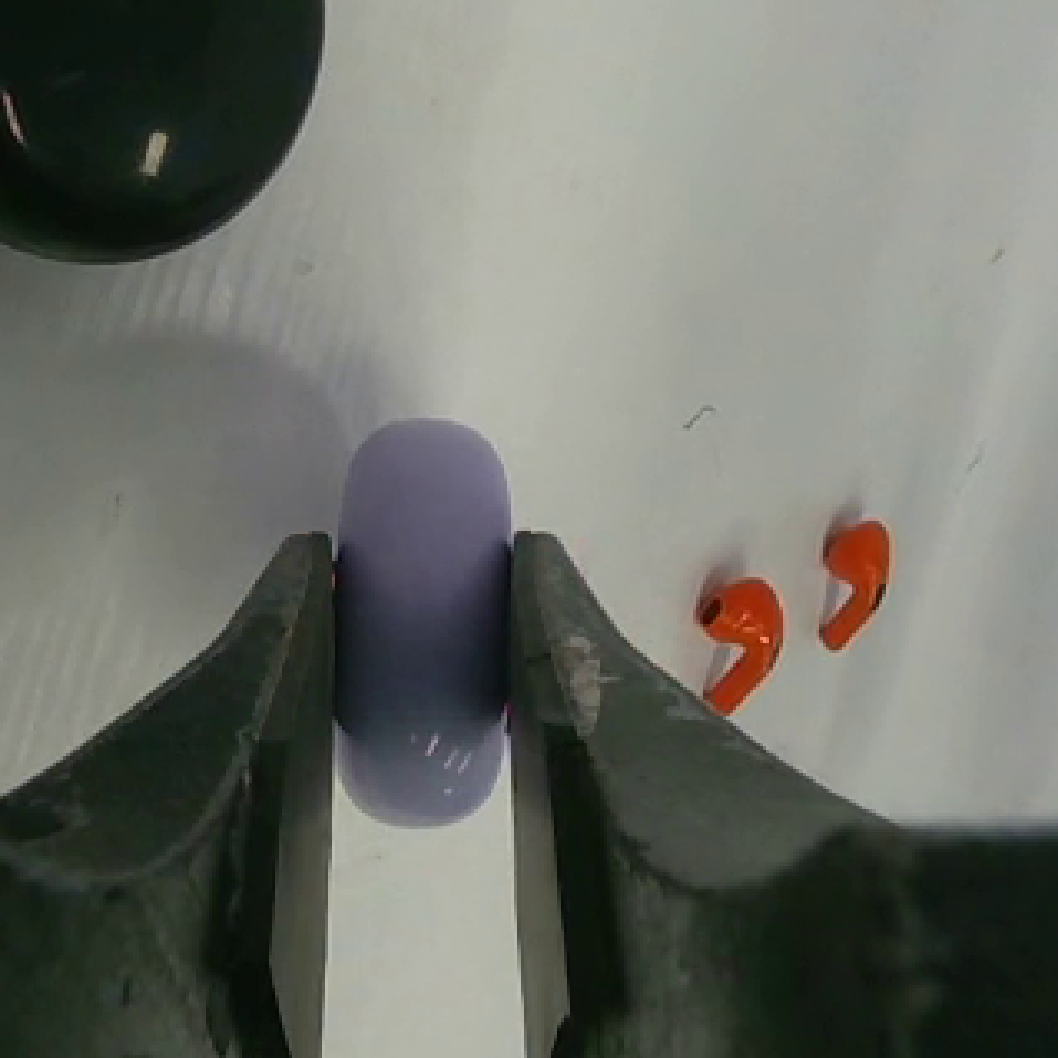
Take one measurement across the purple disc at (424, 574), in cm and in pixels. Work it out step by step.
Physical size ~ 4.6 cm
Edge pixels: (424, 419), (424, 827)
Size in the image = 827 - 419 = 408 px
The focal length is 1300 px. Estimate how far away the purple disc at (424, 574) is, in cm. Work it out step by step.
Distance = focal length * physical size / size in the image = 1300 * 4.6 / 408 = 14.7 cm
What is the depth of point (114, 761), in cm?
8.4
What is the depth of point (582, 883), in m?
0.070
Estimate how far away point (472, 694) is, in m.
0.136
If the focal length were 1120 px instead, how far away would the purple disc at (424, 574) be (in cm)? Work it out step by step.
Distance = focal length * physical size / size in the image = 1120 * 4.6 / 408 = 12.6 cm
